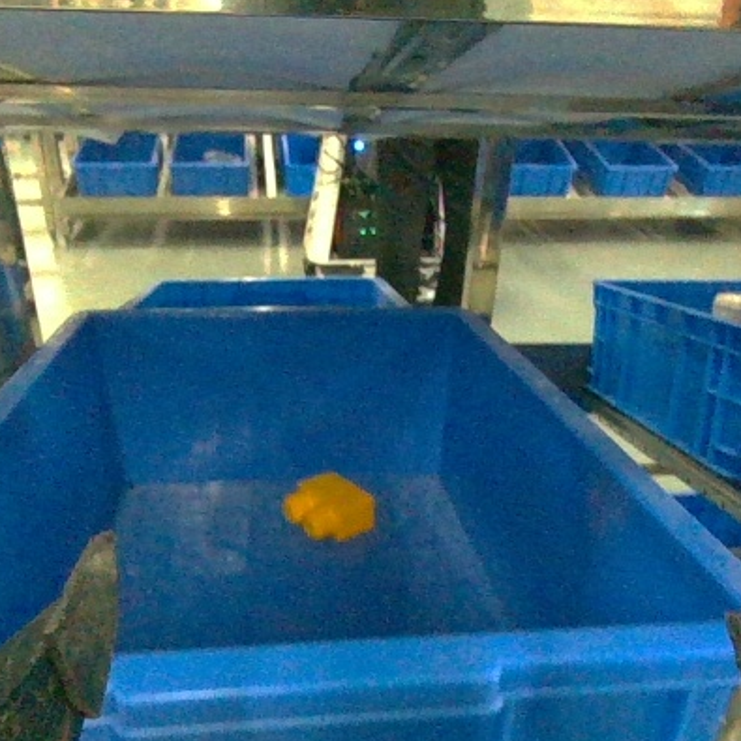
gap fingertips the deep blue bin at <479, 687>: 6.1 in
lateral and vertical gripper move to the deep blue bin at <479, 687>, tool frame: 1.3 in to the right, 4.7 in down
